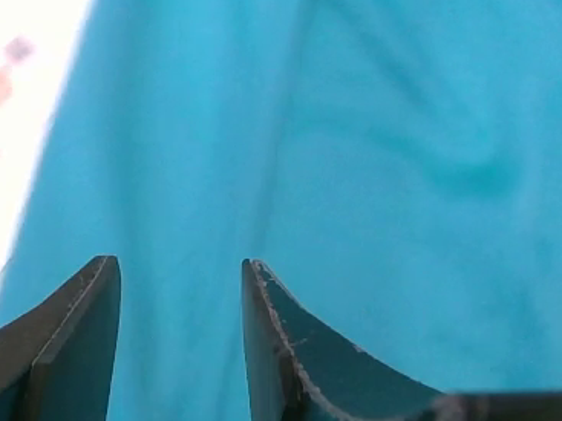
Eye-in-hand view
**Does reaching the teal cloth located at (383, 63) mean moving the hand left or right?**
Right.

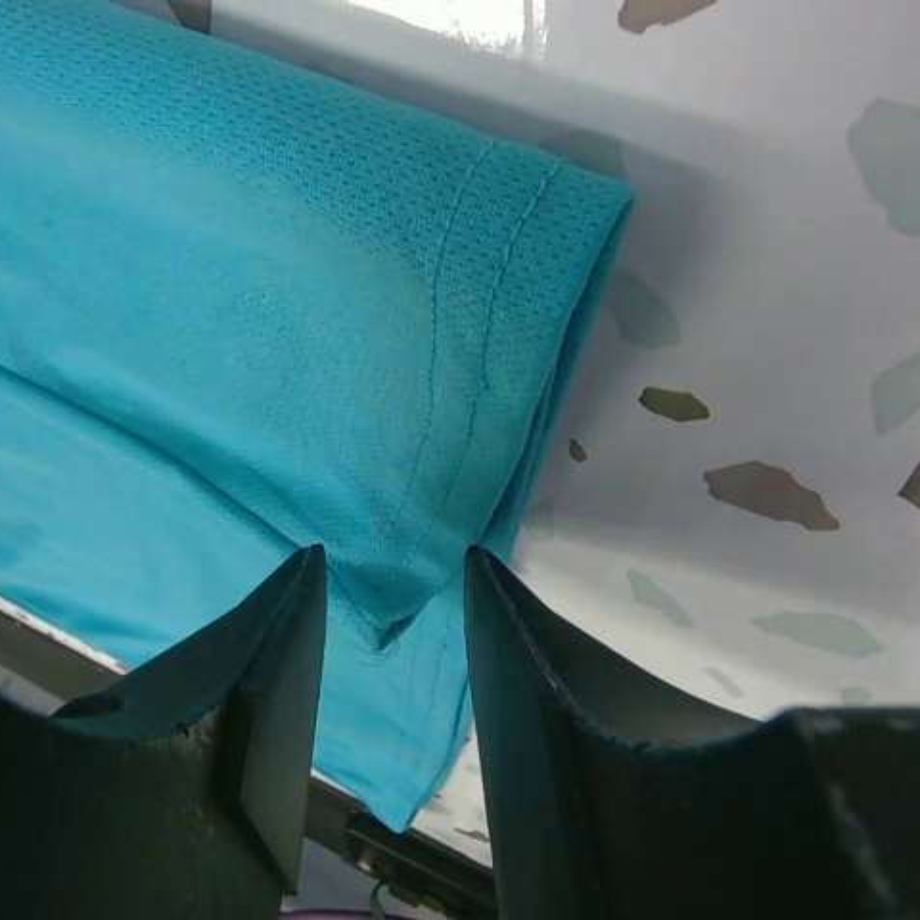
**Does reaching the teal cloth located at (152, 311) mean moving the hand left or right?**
Left.

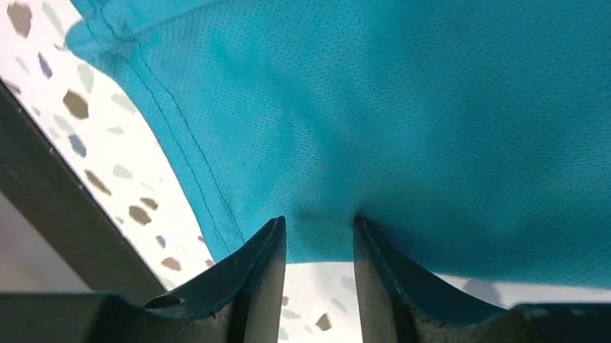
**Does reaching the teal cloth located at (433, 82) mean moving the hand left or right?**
Right.

